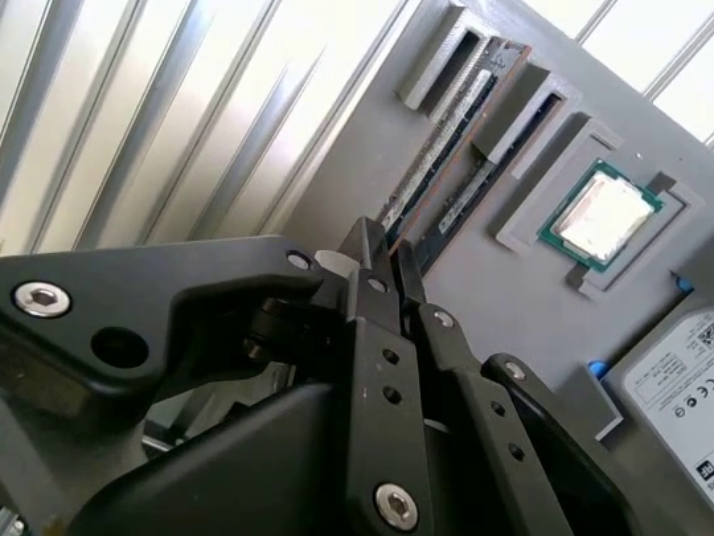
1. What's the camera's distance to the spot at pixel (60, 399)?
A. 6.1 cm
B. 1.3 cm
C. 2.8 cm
A.
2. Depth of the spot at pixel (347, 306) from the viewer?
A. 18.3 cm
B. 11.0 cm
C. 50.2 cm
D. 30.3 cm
B.
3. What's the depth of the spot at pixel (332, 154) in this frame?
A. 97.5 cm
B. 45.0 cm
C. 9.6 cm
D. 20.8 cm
D.
